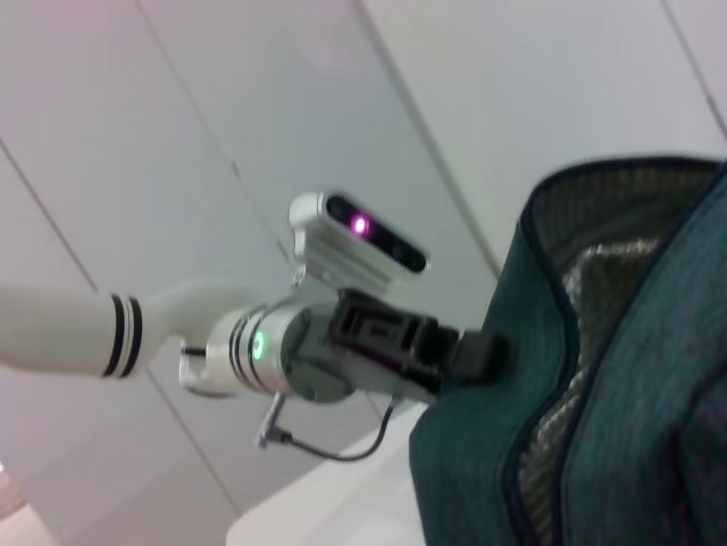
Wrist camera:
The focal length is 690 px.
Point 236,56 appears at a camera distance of 1.33 m.
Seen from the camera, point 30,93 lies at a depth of 1.31 m.
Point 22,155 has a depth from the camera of 1.32 m.
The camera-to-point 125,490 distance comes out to 1.40 m.
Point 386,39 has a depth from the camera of 1.28 m.
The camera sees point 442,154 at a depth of 1.34 m.
